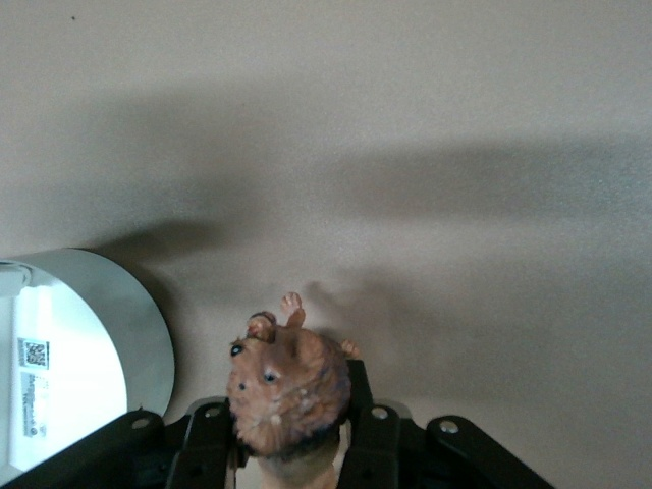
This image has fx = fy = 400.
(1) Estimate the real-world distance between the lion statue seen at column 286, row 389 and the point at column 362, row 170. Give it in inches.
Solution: 4.0 inches
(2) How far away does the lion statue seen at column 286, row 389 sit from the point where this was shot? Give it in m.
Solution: 0.109 meters
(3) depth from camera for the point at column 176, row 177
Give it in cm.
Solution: 18.9 centimeters
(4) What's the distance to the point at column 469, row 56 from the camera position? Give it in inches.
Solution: 6.3 inches
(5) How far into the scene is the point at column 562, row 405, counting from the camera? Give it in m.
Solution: 0.169 meters
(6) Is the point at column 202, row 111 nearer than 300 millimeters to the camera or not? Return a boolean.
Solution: True
